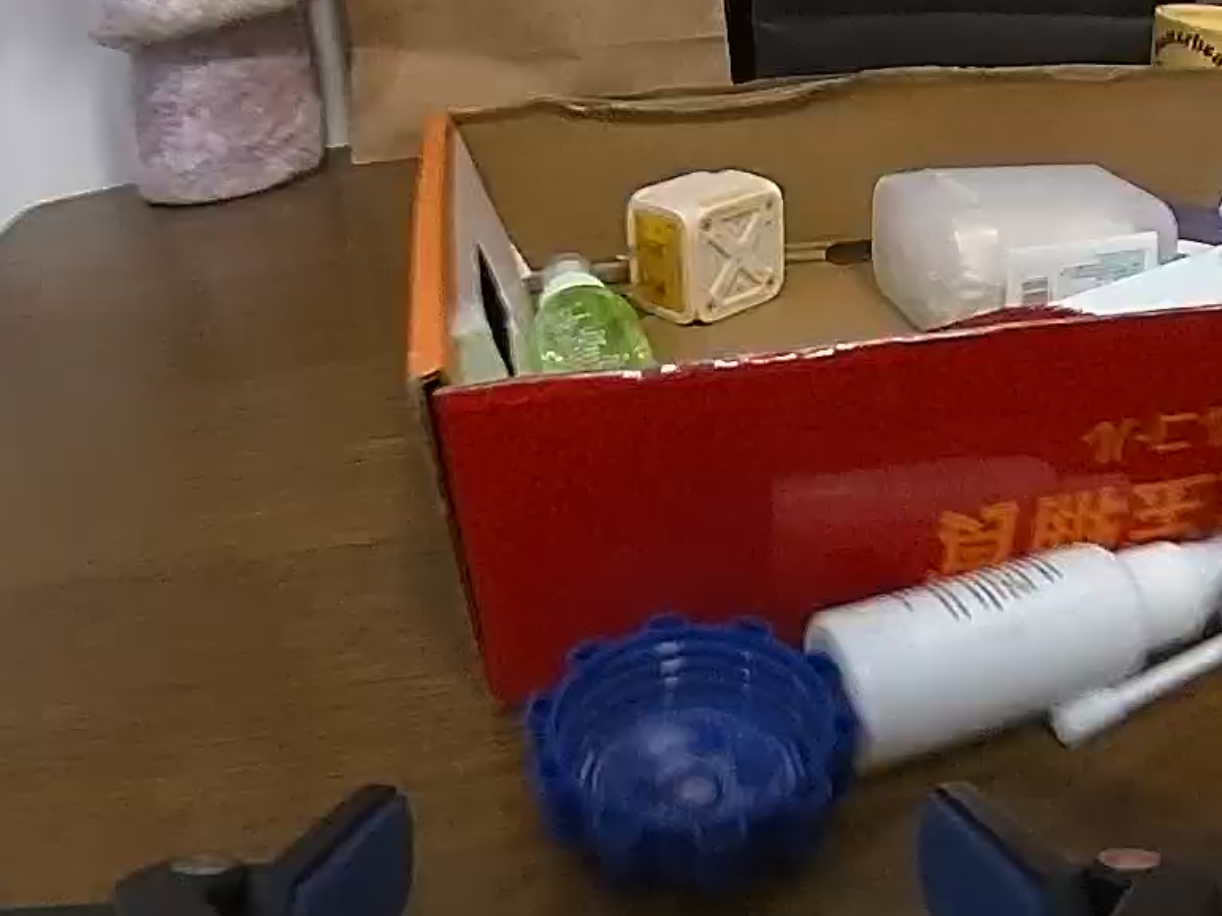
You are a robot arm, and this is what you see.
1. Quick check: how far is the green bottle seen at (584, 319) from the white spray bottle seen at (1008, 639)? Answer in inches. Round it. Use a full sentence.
A straight line from the green bottle seen at (584, 319) to the white spray bottle seen at (1008, 639) would be 7 inches long.
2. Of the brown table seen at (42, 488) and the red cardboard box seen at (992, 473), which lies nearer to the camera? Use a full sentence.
Between the brown table seen at (42, 488) and the red cardboard box seen at (992, 473), the one that comes first in depth is the red cardboard box.
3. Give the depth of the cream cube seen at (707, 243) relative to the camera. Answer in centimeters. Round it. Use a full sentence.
The camera is separated from the cream cube seen at (707, 243) by 37 centimeters.
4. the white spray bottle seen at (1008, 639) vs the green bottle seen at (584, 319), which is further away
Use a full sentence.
From the camera's viewpoint, the farther of the white spray bottle seen at (1008, 639) and the green bottle seen at (584, 319) is the green bottle.
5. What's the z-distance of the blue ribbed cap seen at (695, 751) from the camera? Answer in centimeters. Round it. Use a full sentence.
Along the camera's viewing axis, the blue ribbed cap seen at (695, 751) is 19 centimeters out.
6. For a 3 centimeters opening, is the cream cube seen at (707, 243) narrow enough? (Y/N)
N
